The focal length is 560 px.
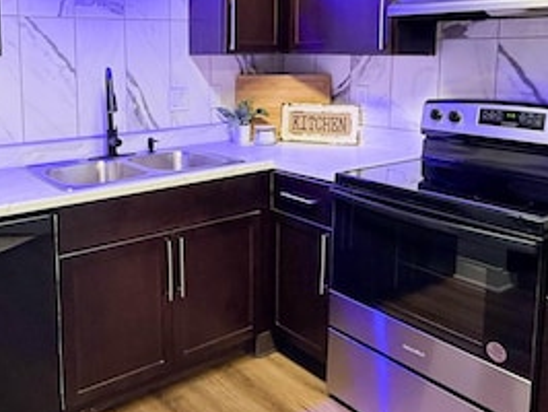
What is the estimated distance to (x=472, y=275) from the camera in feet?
6.23

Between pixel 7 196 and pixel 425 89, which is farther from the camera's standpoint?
pixel 425 89

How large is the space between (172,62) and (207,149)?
471 millimetres

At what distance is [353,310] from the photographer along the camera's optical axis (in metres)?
2.26

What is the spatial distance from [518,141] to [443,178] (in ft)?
1.20

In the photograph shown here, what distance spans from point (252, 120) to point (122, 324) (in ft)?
4.09

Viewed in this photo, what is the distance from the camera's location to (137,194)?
2042mm

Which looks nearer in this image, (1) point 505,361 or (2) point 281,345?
(1) point 505,361

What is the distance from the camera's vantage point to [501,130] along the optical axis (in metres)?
2.31

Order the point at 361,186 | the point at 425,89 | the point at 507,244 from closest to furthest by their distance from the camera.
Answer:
the point at 507,244 → the point at 361,186 → the point at 425,89

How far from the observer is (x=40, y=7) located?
7.25 ft

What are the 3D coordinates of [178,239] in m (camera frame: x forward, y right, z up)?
(2.22, -0.39, -0.12)

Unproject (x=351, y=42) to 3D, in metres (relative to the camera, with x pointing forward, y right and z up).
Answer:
(2.48, 0.34, 0.74)

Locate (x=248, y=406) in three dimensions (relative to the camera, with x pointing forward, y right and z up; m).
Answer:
(2.36, -0.12, -0.76)

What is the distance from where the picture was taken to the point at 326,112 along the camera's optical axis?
9.39ft

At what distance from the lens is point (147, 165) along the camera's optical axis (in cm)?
262

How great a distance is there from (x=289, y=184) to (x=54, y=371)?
114cm

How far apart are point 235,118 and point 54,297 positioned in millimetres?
1345

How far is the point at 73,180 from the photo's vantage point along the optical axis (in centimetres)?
239

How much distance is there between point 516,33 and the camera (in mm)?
2273

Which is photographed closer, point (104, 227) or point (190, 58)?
point (104, 227)

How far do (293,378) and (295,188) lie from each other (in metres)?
0.81

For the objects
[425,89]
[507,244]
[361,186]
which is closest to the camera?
[507,244]
